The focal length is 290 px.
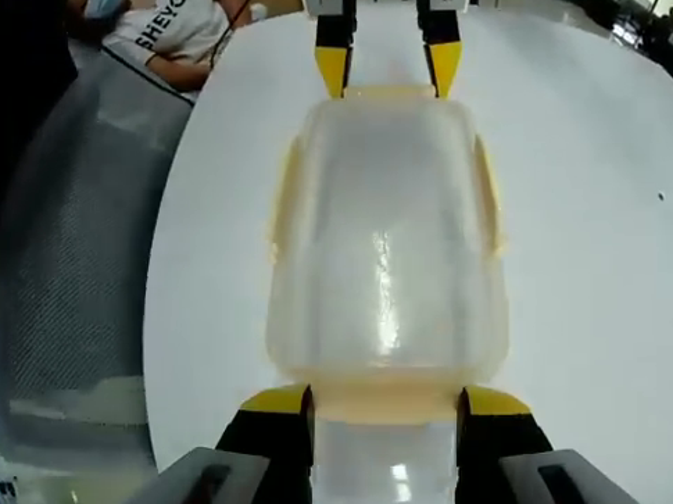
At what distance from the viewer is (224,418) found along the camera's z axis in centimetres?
19.0

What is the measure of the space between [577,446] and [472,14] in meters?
0.663

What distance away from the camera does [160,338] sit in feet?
0.733

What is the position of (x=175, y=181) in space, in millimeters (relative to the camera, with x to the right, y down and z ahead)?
(-184, -79, 291)

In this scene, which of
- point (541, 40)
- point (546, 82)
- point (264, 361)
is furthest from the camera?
point (541, 40)

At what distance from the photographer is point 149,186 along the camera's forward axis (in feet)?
0.987

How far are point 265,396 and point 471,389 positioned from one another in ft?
0.249

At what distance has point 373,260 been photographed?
0.165 meters

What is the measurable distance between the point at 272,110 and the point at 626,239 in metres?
0.407

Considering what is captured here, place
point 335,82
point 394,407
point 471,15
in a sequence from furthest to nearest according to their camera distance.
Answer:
point 471,15
point 335,82
point 394,407

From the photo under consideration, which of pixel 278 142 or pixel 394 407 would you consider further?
pixel 278 142

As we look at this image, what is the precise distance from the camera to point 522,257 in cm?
19.9

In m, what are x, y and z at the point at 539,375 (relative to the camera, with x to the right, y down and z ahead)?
(0.144, 0.091, 0.162)

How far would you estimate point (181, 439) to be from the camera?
0.612 ft

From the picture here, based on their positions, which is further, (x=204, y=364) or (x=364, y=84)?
(x=364, y=84)

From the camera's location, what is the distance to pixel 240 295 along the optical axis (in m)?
0.225

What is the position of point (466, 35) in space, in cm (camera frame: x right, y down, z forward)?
(19.1, -34.9, 33.8)

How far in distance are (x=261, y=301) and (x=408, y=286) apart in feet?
0.387

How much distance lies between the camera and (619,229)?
18.8 cm

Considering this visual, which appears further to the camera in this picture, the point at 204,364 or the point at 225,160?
the point at 225,160

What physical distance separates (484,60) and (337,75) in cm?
28.8

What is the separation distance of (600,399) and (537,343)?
84mm

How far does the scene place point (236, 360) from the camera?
0.206 m
